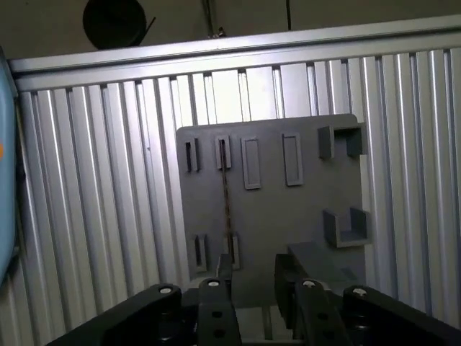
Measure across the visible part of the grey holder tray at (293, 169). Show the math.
Physical size ≈ 20.4 cm
Edge pixels: (185, 220), (361, 204)
Apparent size = sqrt((361 - 185)^2 + (220 - 204)^2) = 177 px
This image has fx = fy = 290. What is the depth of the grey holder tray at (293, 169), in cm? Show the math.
Depth = focal length * physical size / apparent size = 290 * 20.4 / 177 = 33.4 cm
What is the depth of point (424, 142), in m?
0.33
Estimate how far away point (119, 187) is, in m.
0.33
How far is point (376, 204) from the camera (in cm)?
33.4
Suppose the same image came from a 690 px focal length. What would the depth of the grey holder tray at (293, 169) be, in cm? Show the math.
Depth = focal length * physical size / apparent size = 690 * 20.4 / 177 = 79.5 cm
